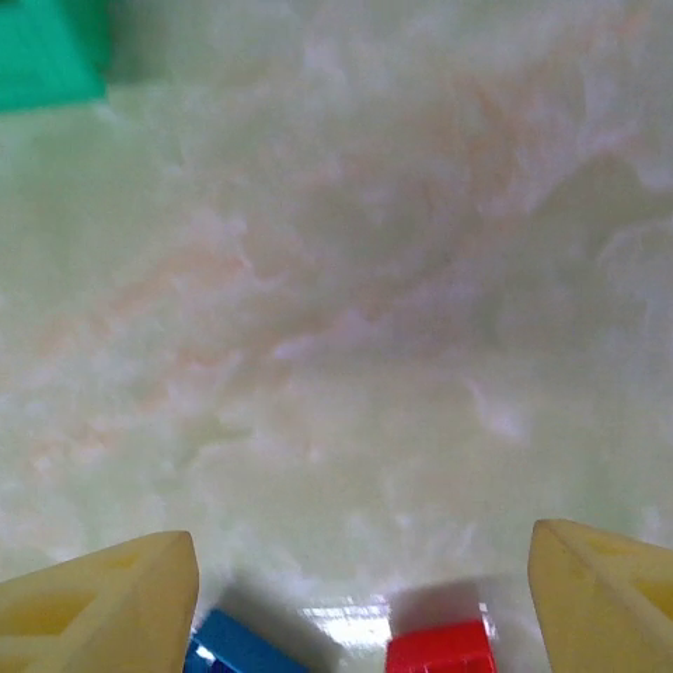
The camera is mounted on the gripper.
camera view, up or down, to get the fingers pointed at the blue lego at (236,648)
Answer:
Direction: down.
left or right of the gripper, the blue lego at (236,648)?
Answer:
Left for the blue lego at (236,648).
Determine the vertical component, in the gripper camera image, of the red lego at (445,648)'s offset from the gripper's pointing line. Roughly is fine.
Answer:
A correction of 8 cm down.
How far laterally do the gripper fingers have to travel to be aligned with the red lego at (445,648)? Roughly is fine.
Answer:
Best guess: 3 cm right.
How far does the hand have to reach forward to get level with the red lego at (445,648)? Roughly is fine.
Answer:
About 4 cm, forward only.
